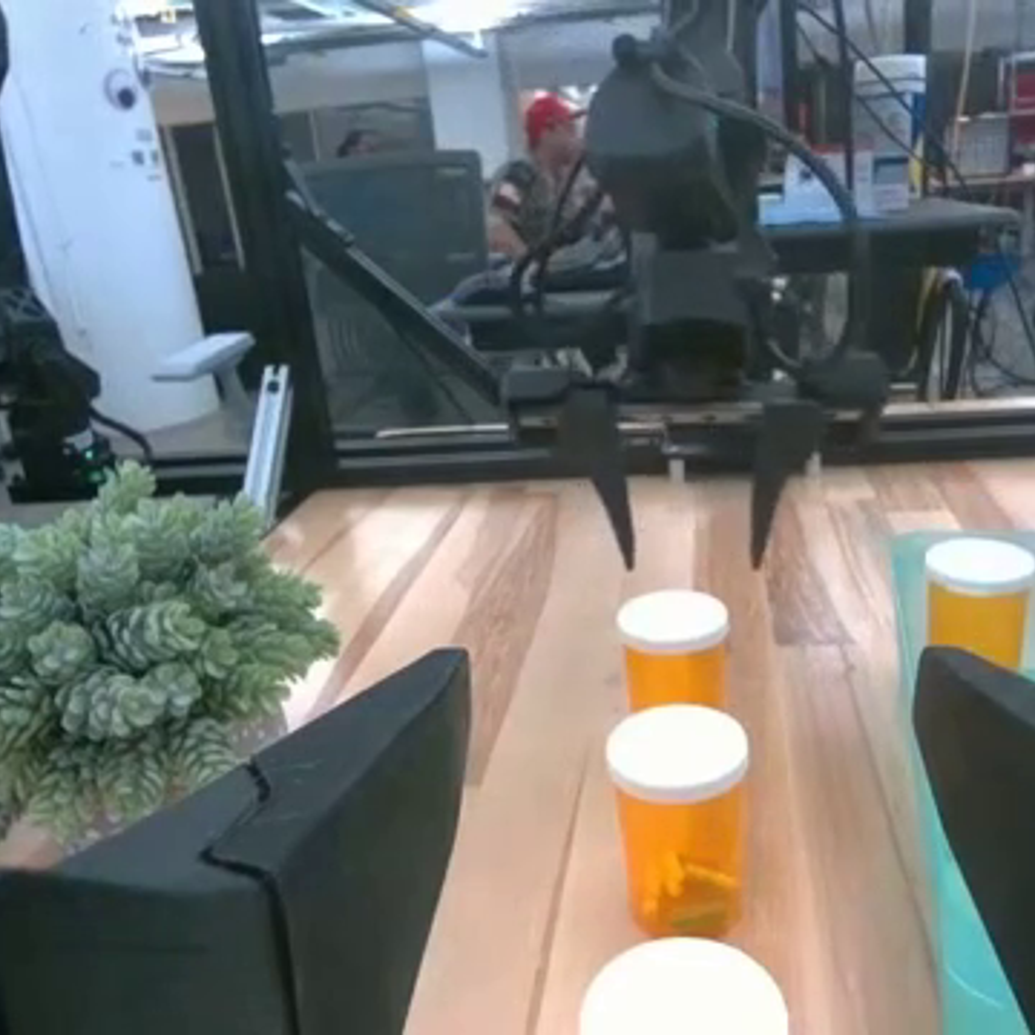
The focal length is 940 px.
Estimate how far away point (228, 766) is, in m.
0.320
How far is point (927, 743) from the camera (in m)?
0.102
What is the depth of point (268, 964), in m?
0.058
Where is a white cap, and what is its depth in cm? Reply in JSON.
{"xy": [682, 987], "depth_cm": 21.3}
